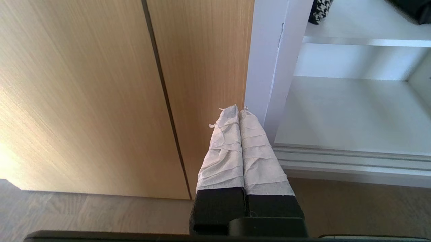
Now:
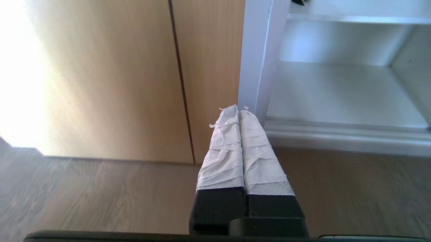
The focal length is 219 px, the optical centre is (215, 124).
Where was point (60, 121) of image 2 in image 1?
[34, 158]
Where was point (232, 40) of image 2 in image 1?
[235, 78]
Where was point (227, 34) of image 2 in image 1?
[228, 72]
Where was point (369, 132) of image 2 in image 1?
[389, 162]
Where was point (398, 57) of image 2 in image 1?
[415, 72]
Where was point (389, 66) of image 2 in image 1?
[406, 82]
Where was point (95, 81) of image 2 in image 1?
[69, 120]
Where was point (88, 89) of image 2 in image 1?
[62, 128]
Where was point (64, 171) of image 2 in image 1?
[43, 208]
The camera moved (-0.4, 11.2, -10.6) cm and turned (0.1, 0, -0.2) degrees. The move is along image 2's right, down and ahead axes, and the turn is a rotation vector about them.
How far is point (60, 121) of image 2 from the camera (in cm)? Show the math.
In image 1: (34, 158)
Lens distortion: small
Corrected for the turn = (34, 158) rotated by (-0.1, 0, 0.2) degrees = (34, 158)
Shift in y = 158 - 121 = 37 px
Pixels from centre = 158 - 124 = 34 px
Depth = (focal length · move down - pixels from centre · move ahead) / shift = (219 · 11.2 - 34 · (-10.6)) / 37 = (2452.8 - (-360.4)) / 37 = 2813.2 / 37 = 76.0 cm
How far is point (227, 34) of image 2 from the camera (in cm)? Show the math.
In image 1: (228, 72)
Lens distortion: small
Corrected for the turn = (228, 72) rotated by (-0.1, 0, 0.2) degrees = (228, 72)
Shift in y = 72 - 34 = 38 px
Pixels from centre = 72 - 124 = -52 px
Depth = (focal length · move down - pixels from centre · move ahead) / shift = (219 · 11.2 - (-52) · (-10.6)) / 38 = (2452.8 - 551.2) / 38 = 1901.6 / 38 = 50.0 cm
